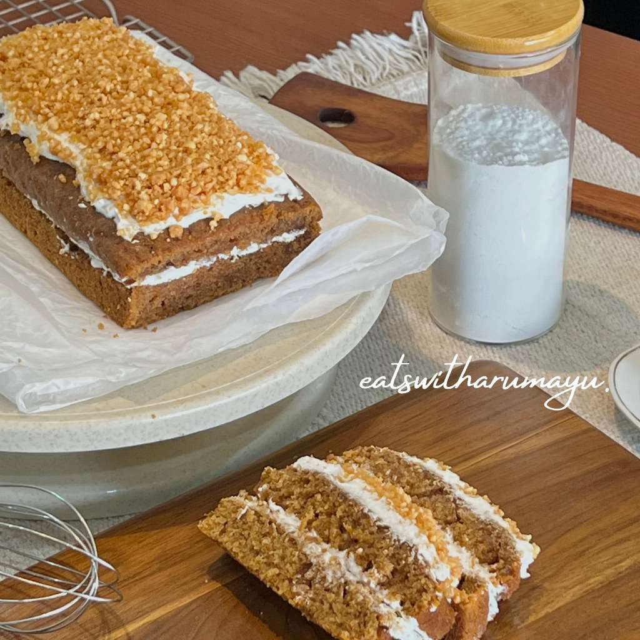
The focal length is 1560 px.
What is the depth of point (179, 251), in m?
0.701
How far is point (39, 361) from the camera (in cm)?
67.7
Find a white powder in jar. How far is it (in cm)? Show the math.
Pixel: (499, 221)
Opposite edges: (497, 342), (499, 104)
Size in pixels = √((499 - 497)² + (342 - 104)²) = 238 px
Actual size ≈ 11.5 cm
Distance from the camera = focal length · actual size / size in pixels = 1560 · 11.5 / 238 = 75.4 cm
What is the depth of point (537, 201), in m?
0.743
